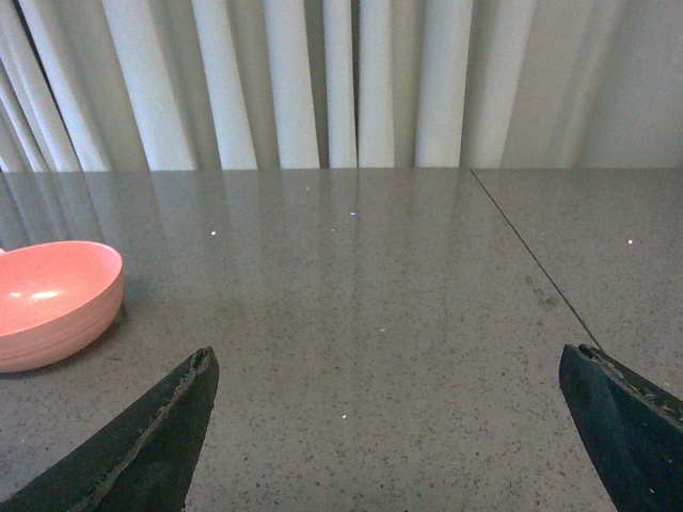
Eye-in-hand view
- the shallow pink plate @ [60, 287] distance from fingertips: 15.7 in
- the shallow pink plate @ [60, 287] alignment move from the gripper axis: 10.7 in to the left, 5.8 in down
